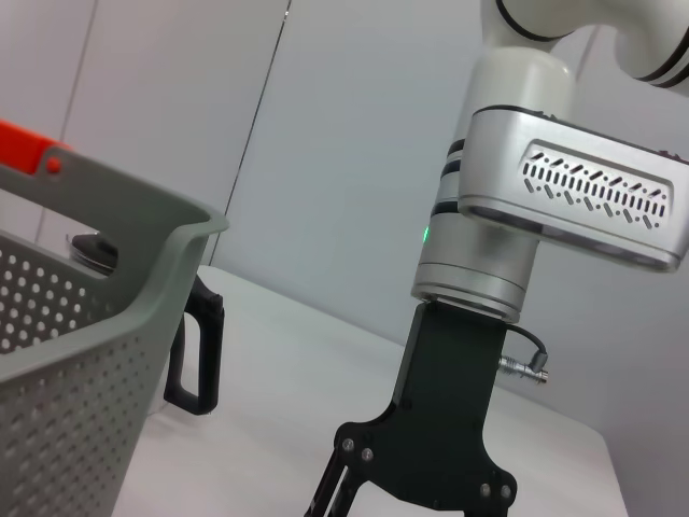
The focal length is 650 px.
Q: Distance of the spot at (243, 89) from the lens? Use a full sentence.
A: The distance between the lens and the spot at (243, 89) is 898 mm.
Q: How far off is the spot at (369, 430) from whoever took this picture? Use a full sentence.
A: The spot at (369, 430) has a depth from the camera of 316 mm.
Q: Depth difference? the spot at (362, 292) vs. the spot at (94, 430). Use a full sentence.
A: Seen from the camera, the spot at (362, 292) lies further off than the spot at (94, 430) by about 649 mm.
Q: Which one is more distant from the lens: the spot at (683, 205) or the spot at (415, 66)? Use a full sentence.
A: Comparing the spot at (415, 66) and the spot at (683, 205), the more distant object is the spot at (415, 66).
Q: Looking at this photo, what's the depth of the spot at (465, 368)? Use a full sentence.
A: Judging by eye, the spot at (465, 368) is 322 mm from the camera.
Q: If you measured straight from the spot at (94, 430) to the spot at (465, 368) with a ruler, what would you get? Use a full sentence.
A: A string stretched from the spot at (94, 430) to the spot at (465, 368) would measure 173 mm.
